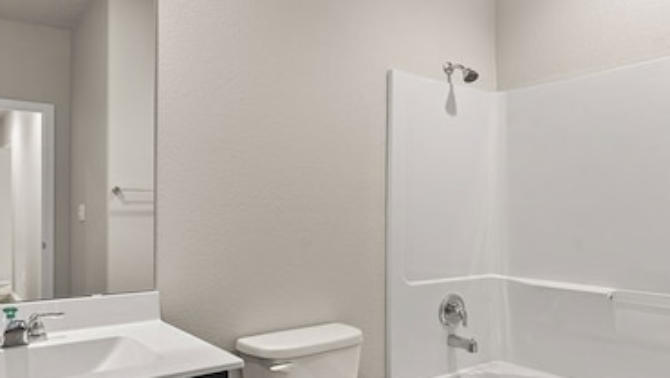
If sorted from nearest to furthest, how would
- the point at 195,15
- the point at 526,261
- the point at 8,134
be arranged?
1. the point at 8,134
2. the point at 195,15
3. the point at 526,261

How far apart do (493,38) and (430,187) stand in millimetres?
983

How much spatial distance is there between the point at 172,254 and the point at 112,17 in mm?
794

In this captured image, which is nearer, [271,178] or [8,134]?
[8,134]

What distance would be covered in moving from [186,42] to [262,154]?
19.0 inches

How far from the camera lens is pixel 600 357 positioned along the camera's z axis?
95.1 inches

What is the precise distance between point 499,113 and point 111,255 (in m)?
2.07

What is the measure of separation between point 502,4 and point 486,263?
1386mm

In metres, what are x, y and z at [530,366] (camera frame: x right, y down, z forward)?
(0.96, 0.87, 2.68)

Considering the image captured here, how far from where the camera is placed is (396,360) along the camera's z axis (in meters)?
2.46

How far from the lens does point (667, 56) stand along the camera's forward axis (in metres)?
2.32

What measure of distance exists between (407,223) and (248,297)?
0.86m

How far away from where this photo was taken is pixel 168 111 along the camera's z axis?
1862mm

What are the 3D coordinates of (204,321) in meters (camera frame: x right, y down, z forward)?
(-0.46, 0.47, 1.92)

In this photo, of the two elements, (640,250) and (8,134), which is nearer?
(8,134)

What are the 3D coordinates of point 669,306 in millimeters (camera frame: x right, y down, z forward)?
(1345, 475, 2213)

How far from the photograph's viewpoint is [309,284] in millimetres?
2228

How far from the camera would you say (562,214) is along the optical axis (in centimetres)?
263

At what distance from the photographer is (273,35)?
2156 mm

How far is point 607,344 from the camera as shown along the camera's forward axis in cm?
239

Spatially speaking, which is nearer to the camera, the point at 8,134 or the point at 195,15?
the point at 8,134

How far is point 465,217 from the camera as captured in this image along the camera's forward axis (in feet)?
8.99

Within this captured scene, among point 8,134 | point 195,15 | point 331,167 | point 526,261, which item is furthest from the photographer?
point 526,261
